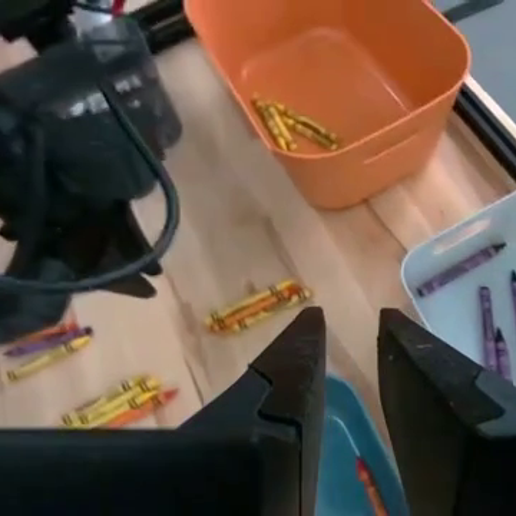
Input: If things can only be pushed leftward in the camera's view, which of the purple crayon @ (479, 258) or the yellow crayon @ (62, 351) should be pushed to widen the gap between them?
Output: The yellow crayon.
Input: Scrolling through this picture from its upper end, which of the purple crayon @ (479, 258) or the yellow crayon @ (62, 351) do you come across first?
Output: The purple crayon.
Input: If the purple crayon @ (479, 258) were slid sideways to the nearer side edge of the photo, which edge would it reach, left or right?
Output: Right.
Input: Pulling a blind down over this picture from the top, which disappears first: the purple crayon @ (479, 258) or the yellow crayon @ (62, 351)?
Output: The purple crayon.
